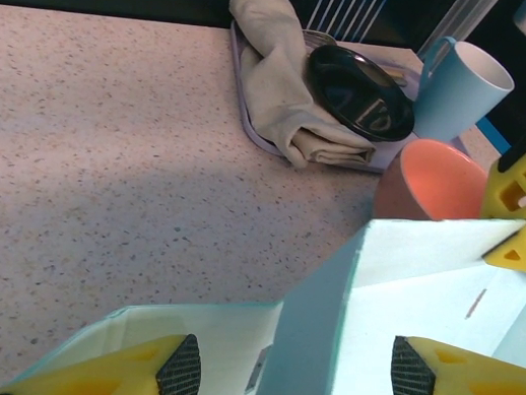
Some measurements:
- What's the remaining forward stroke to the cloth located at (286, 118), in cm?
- 26.8 cm or so.
